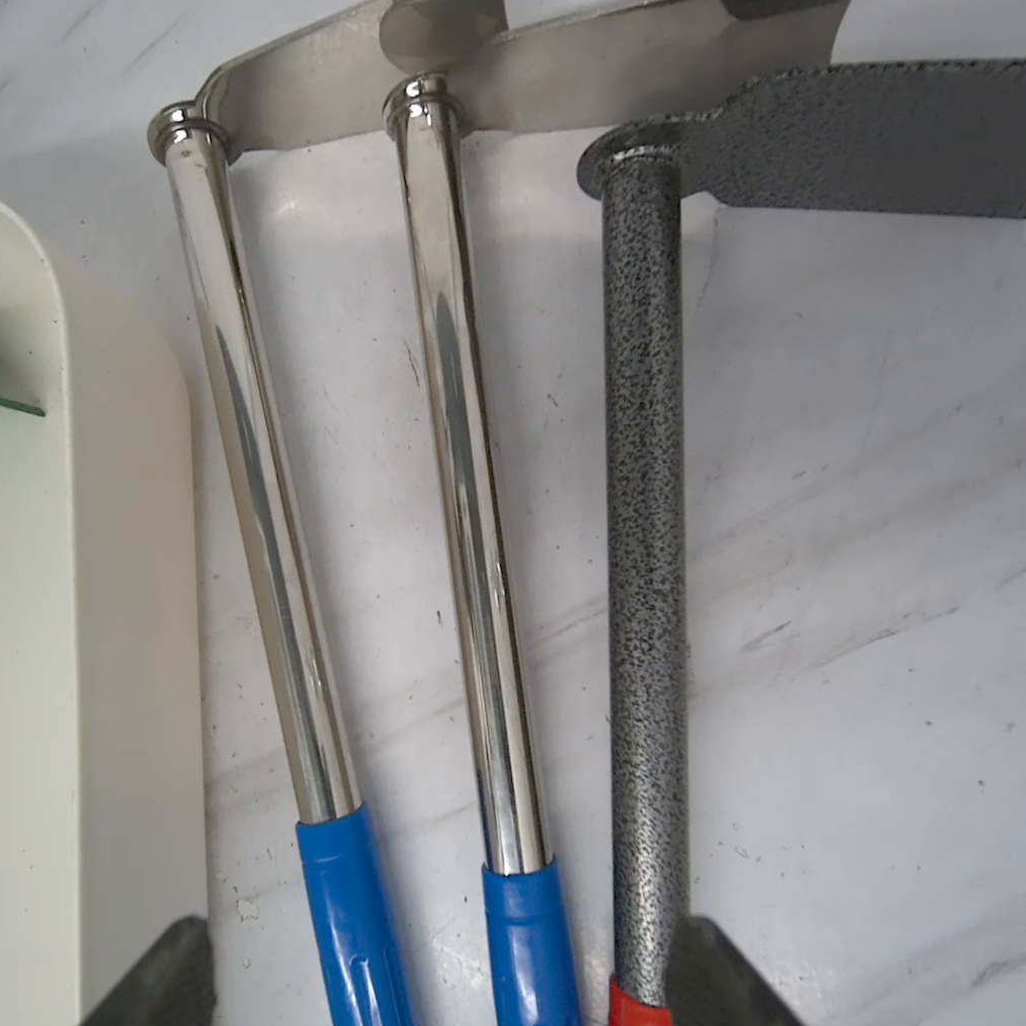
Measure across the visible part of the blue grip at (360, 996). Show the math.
True size ≈ 2.6 cm
Opposite edges: (328, 1003), (405, 987)
Apparent size = √((405 - 328)² + (1003 - 987)²) = 79 px
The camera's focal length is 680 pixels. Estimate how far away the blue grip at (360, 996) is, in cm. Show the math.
Depth = focal length × true size / apparent size = 680 × 2.6 / 79 = 22.4 cm
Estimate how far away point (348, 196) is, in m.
0.26
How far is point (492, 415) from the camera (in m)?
0.23
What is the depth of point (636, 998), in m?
0.20
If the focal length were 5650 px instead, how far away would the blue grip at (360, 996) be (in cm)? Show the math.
Depth = focal length × true size / apparent size = 5650 × 2.6 / 79 = 185.9 cm
